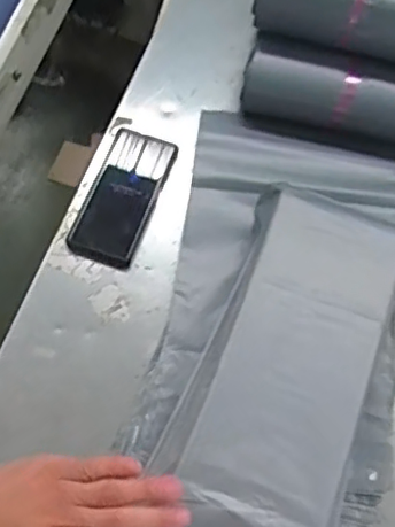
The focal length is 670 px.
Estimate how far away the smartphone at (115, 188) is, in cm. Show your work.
Edge pixels: (148, 135), (94, 262)
Real span parallel to the image plane ≈ 15.5 cm
Span in pixels = sqrt((148 - 94)^2 + (262 - 135)^2) = 138 px
Depth = focal length * real span / span in pixels = 670 * 15.5 / 138 = 75.3 cm
